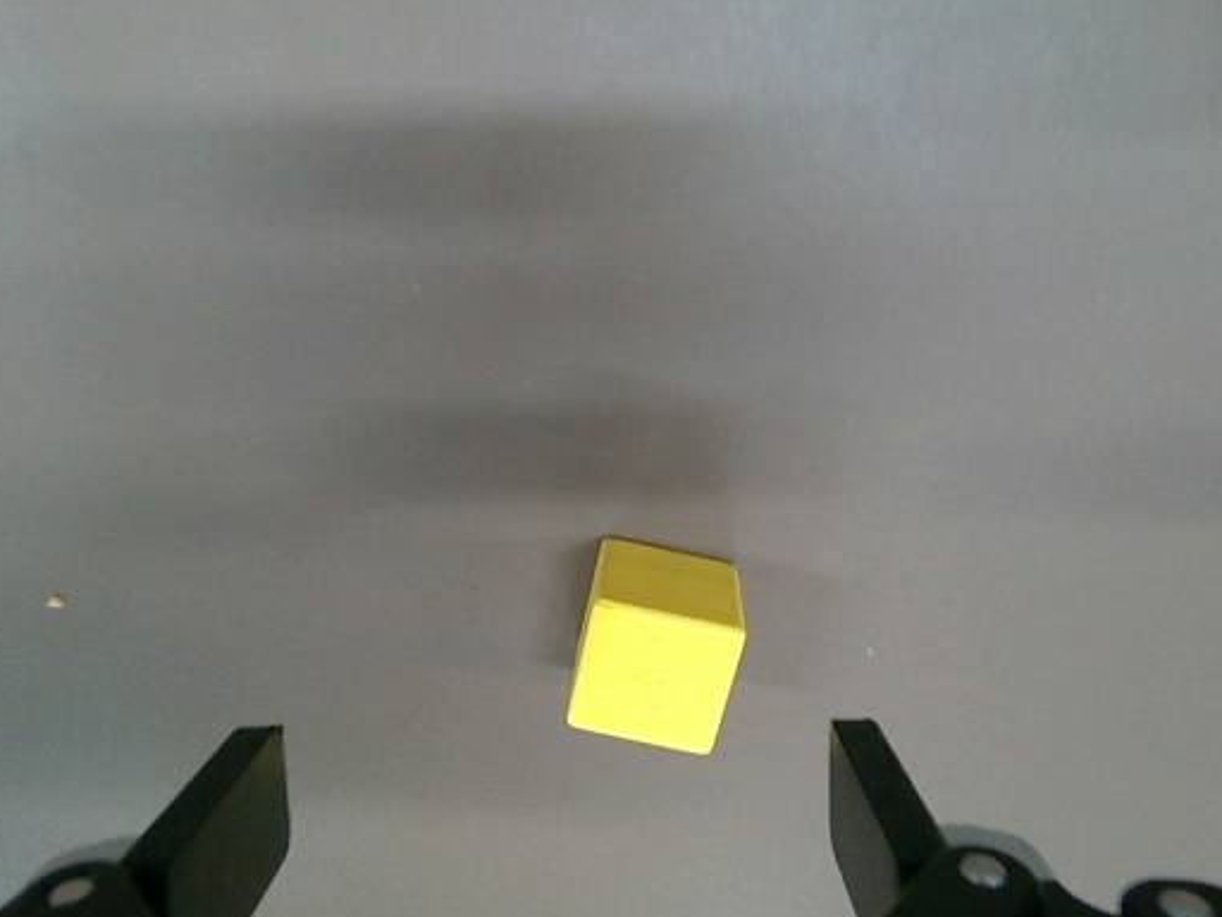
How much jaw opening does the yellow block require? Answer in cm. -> To fit around the yellow block, the fingers should spread 5.0cm.
